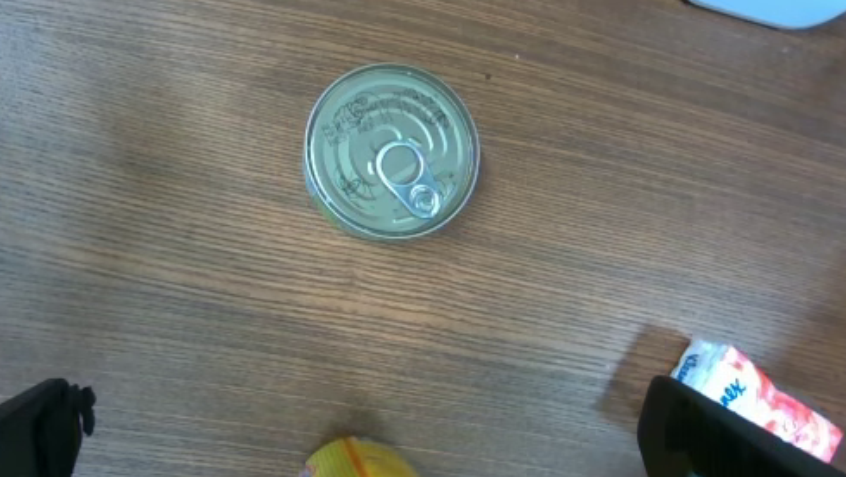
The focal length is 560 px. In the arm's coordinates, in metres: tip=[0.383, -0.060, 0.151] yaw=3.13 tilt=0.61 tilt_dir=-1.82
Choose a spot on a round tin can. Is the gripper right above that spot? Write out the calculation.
Round tin can: at (392, 139)
Spot straight below the gripper: (301, 333)
Offset right in the image: about 0.035 m
Offset up in the image: about 0.083 m
Image right, in the arm's axes = (cos(yaw), sin(yaw)) = (cos(3.13), sin(3.13)) = (-1.000, 0.012)
Image up, in the arm's axes = (-sin(yaw), cos(yaw)) = (-0.012, -1.000)
Move = offset right * image right + offset up * image up = 0.035 * (-1.000, 0.012) + 0.083 * (-0.012, -1.000) = (-0.036, -0.083) m
Target = tip + move = (0.383, -0.060) + (-0.036, -0.083) = (0.347, -0.143) m
Distance to move = sqrt((-0.036)^2 + (-0.083)^2) = 0.090 m
Lined up (within 0.02 m)? 0.090 >= 0.02, so no
